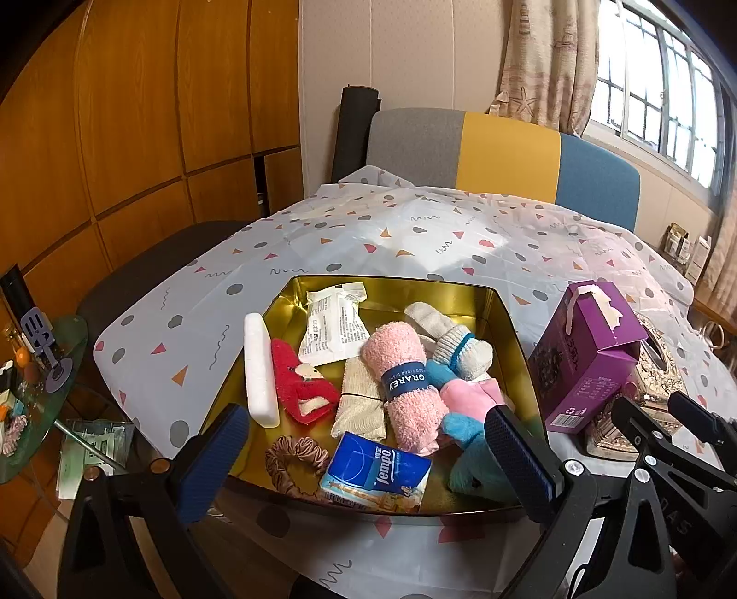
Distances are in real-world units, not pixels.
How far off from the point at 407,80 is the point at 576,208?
930 millimetres

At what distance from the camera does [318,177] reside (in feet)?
4.749

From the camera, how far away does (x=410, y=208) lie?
0.648 metres

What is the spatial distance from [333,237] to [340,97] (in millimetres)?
1117

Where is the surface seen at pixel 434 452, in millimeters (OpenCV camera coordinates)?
(62, 118, 231)

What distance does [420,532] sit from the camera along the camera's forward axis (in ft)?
0.581

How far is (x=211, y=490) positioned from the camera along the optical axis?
67mm

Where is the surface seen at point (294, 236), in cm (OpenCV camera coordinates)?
(-16.1, -19.4, 60.4)

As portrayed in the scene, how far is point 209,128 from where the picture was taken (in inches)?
30.93

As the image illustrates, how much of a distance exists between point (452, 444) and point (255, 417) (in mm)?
176

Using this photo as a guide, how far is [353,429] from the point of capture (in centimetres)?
23.0

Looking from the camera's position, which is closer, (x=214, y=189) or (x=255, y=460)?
(x=255, y=460)

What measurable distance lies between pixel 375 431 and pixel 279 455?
0.087 meters

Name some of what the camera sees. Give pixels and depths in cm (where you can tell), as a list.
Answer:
- blue Tempo tissue pack [376, 470]: 19.0 cm
- white packet [334, 323]: 31.9 cm
- brown scrunchie [295, 461]: 22.6 cm
- purple carton [585, 350]: 19.0 cm
- glass side table [32, 396]
- red sock [300, 383]: 25.0 cm

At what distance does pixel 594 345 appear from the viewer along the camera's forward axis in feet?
0.580

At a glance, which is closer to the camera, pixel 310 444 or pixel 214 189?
pixel 310 444

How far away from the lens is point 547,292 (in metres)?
0.454

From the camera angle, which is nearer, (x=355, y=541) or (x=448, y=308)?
(x=355, y=541)
